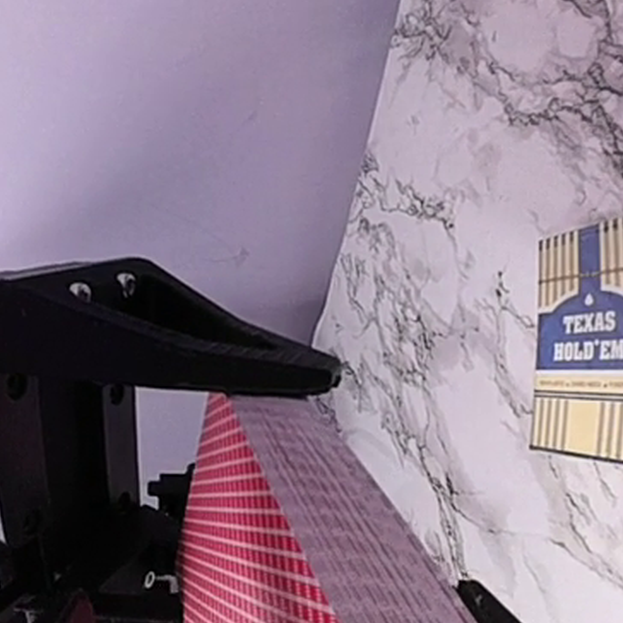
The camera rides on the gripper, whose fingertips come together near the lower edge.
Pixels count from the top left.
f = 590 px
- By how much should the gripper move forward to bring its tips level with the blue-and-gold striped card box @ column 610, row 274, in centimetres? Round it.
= 12
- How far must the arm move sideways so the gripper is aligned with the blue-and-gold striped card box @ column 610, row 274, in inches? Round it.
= right: 5
